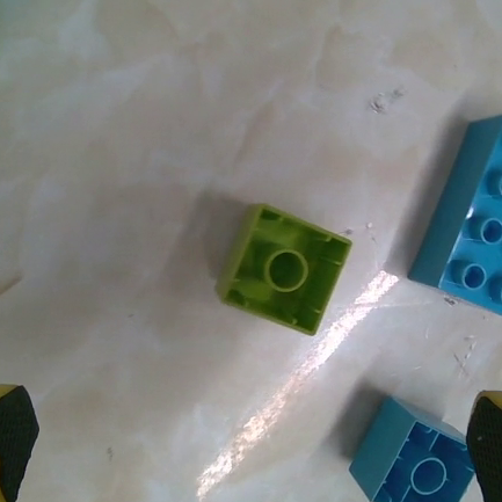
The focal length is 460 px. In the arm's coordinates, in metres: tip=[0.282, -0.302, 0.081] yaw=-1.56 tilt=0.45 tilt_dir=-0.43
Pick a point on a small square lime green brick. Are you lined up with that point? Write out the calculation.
Small square lime green brick: at (285, 269)
Going straight down, the gripper lands at: (210, 335)
Gap right in the picture ~ 0.022 m
Gap up in the picture ~ 0.024 m
Picture right, in the arm's axes = (cos(yaw), sin(yaw)) = (cos(-1.56), sin(-1.56)) = (0.011, -1.000)
Picture up, in the arm's axes = (-sin(yaw), cos(yaw)) = (1.000, 0.011)
Move = gap right * picture right + gap up * picture up = 0.022 * (0.011, -1.000) + 0.024 * (1.000, 0.011) = (0.024, -0.022) m
Target = tip + move = (0.282, -0.302) + (0.024, -0.022) = (0.306, -0.324) m
Length of the move = sqrt(0.024**2 + (-0.022)**2) = 0.033 m
Lined up (within 0.02 m)? 0.033 >= 0.02, so no
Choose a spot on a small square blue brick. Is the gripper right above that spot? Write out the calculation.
Small square blue brick: at (413, 468)
Going straight down, the gripper lands at: (210, 335)
Gap right in the picture ~ 0.066 m
Gap up in the picture ~ -0.044 m
Picture right, in the arm's axes = (cos(yaw), sin(yaw)) = (cos(-1.56), sin(-1.56)) = (0.011, -1.000)
Picture up, in the arm's axes = (-sin(yaw), cos(yaw)) = (1.000, 0.011)
Move = gap right * picture right + gap up * picture up = 0.066 * (0.011, -1.000) + (-0.044) * (1.000, 0.011) = (-0.043, -0.066) m
Target = tip + move = (0.282, -0.302) + (-0.043, -0.066) = (0.239, -0.368) m
Length of the move = sqrt((-0.043)**2 + (-0.066)**2) = 0.079 m
Lined up (within 0.02 m)? 0.079 >= 0.02, so no
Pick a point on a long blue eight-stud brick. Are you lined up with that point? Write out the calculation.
Long blue eight-stud brick: at (495, 217)
Going straight down, the gripper lands at: (210, 335)
Gap right in the picture ~ 0.094 m
Gap up in the picture ~ 0.041 m
Picture right, in the arm's axes = (cos(yaw), sin(yaw)) = (cos(-1.56), sin(-1.56)) = (0.011, -1.000)
Picture up, in the arm's axes = (-sin(yaw), cos(yaw)) = (1.000, 0.011)
Move = gap right * picture right + gap up * picture up = 0.094 * (0.011, -1.000) + 0.041 * (1.000, 0.011) = (0.042, -0.094) m
Target = tip + move = (0.282, -0.302) + (0.042, -0.094) = (0.324, -0.396) m
Length of the move = sqrt(0.042**2 + (-0.094)**2) = 0.103 m
Lined up (within 0.02 m)? 0.103 >= 0.02, so no
